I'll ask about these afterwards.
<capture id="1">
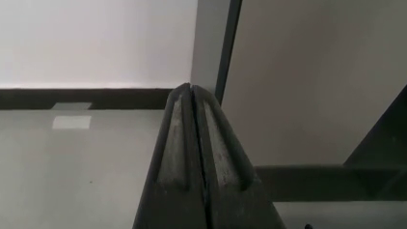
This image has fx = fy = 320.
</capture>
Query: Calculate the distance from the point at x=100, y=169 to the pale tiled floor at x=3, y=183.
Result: 228mm
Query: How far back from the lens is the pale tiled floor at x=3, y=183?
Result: 682mm
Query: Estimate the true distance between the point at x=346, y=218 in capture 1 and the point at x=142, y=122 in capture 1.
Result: 553mm
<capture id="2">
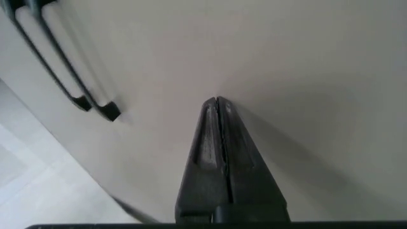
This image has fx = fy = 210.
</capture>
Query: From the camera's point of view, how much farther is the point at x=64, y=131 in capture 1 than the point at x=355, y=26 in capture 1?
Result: 420mm
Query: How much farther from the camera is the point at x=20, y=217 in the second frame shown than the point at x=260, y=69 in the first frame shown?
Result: 496mm
